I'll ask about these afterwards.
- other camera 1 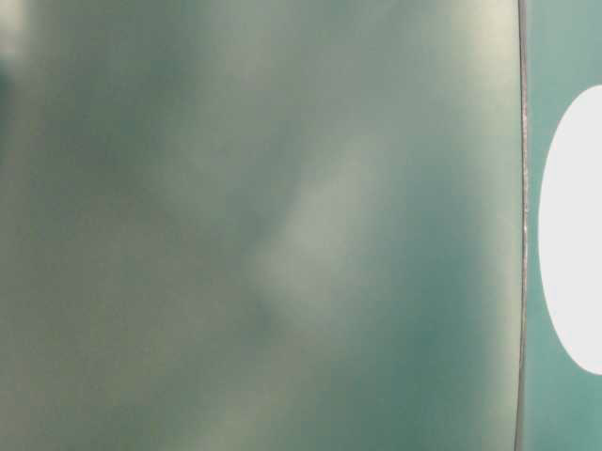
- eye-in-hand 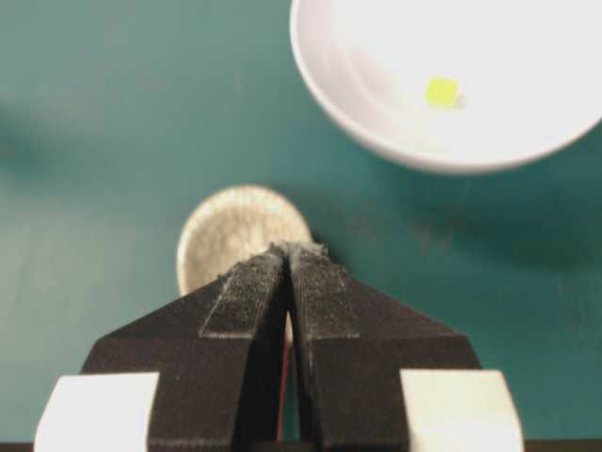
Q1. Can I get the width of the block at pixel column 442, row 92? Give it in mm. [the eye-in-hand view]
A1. roughly 16 mm

